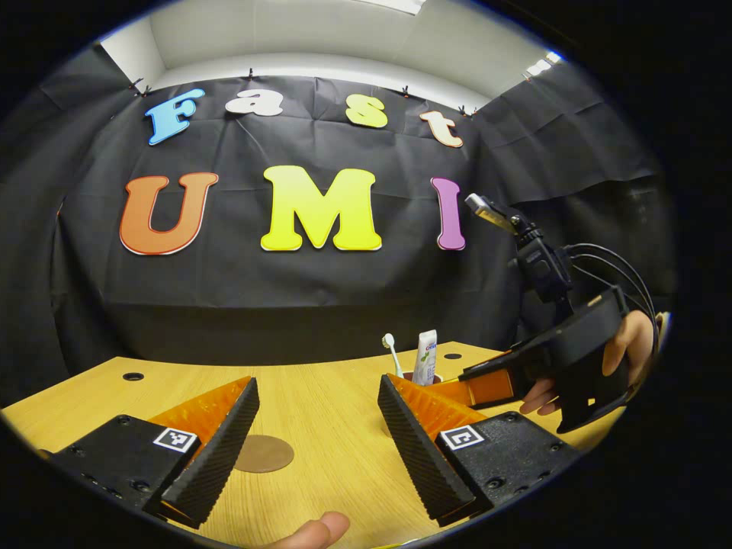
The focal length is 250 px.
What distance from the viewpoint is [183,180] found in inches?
19.13

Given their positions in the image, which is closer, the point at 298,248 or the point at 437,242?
the point at 298,248

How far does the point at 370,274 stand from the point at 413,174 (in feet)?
1.52

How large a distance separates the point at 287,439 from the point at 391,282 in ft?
1.81

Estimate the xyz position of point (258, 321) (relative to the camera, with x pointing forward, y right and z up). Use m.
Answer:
(0.546, -0.260, -0.132)

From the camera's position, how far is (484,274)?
0.85 m

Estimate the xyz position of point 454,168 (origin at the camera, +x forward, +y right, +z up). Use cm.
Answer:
(87.7, 38.2, 48.6)

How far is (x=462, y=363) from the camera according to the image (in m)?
0.57

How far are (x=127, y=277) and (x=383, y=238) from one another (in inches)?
29.13

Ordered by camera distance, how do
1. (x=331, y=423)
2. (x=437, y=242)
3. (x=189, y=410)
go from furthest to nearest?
(x=437, y=242), (x=331, y=423), (x=189, y=410)

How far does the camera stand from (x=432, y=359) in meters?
0.30

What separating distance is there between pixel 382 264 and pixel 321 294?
0.21 metres

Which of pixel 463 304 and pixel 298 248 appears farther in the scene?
pixel 463 304

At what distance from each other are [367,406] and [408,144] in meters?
0.99

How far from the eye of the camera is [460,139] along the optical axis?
93.4 centimetres

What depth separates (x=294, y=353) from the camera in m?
0.58

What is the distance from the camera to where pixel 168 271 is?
1.479 ft

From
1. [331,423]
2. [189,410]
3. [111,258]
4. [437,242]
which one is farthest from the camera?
[437,242]

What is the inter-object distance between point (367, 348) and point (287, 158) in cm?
67.8

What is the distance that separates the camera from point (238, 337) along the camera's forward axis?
51.8 cm

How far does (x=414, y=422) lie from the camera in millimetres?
91

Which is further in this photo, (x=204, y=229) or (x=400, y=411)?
(x=204, y=229)

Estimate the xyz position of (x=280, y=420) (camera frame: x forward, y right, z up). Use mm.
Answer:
(289, -117, -251)
